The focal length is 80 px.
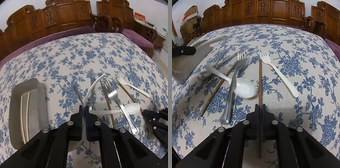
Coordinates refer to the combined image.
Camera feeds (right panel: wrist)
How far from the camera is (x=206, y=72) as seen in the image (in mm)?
194

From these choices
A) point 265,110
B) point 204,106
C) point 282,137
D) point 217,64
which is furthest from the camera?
point 217,64

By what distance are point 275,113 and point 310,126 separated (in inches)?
2.71

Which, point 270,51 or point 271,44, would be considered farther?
point 271,44

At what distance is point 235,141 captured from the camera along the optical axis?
0.05 m

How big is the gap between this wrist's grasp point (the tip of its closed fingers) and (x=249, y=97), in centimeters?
2.8

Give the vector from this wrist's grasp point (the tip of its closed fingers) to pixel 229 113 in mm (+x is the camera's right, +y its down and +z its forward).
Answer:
(-56, 10, 0)

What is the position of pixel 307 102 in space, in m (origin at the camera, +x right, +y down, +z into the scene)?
(0.095, 0.033, 0.123)

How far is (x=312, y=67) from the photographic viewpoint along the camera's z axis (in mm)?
174

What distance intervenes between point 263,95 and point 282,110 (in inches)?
1.71

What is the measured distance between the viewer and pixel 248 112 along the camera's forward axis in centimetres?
12.6

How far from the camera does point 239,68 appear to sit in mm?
187

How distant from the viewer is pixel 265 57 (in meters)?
0.21

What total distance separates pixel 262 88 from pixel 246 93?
3.2 centimetres

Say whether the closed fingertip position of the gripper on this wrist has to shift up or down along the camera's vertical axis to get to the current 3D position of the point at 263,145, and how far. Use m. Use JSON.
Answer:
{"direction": "down", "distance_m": 0.050}

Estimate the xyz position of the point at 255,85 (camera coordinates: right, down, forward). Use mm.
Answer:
(-1, 4, 157)

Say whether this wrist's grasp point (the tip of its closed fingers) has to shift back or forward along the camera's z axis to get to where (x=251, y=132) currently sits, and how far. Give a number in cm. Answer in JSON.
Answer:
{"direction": "back", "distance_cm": 6.0}

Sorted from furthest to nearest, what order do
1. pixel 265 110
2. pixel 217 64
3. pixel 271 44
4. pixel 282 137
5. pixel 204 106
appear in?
pixel 271 44, pixel 217 64, pixel 204 106, pixel 265 110, pixel 282 137

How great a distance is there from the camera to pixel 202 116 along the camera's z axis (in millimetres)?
127

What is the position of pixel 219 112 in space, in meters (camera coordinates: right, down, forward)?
(-0.067, 0.052, 0.130)

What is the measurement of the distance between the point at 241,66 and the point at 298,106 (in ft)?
0.50

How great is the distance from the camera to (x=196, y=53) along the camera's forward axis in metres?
0.22

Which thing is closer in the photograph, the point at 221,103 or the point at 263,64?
the point at 221,103

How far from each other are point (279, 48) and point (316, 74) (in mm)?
139

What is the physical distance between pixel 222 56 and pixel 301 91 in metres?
0.25

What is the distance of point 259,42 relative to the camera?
27.1 cm
